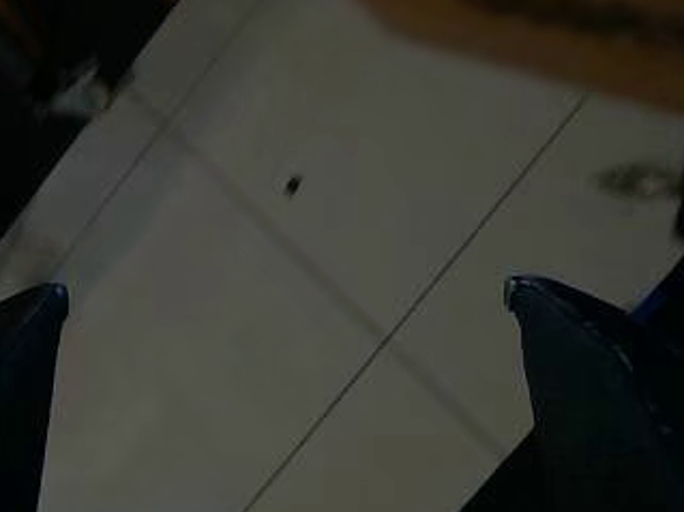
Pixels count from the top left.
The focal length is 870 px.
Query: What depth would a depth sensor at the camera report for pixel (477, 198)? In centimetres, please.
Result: 98 centimetres
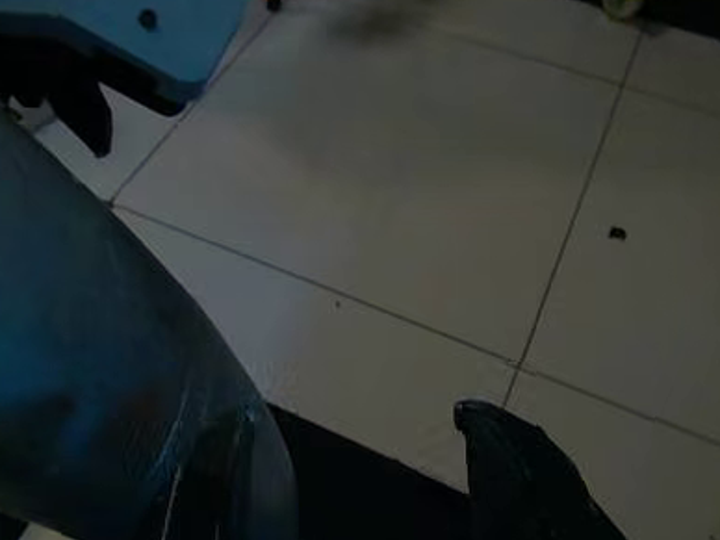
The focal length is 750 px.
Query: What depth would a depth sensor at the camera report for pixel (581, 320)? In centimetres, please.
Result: 98 centimetres
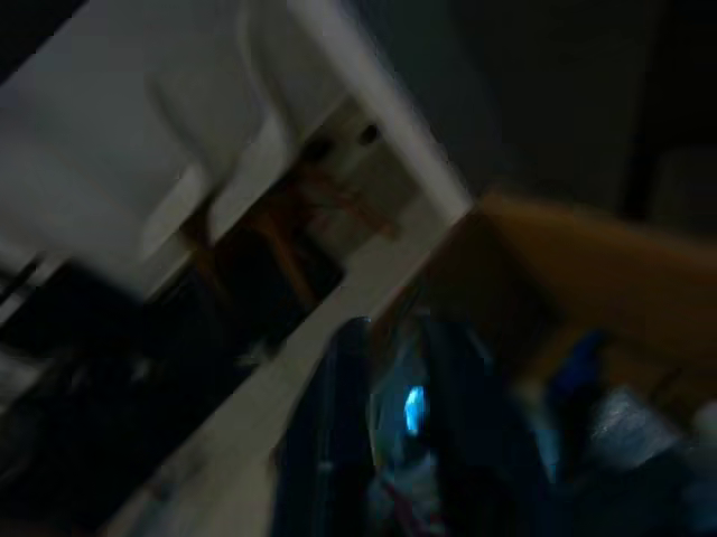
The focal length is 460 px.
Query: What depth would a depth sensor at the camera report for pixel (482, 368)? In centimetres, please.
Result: 9 centimetres
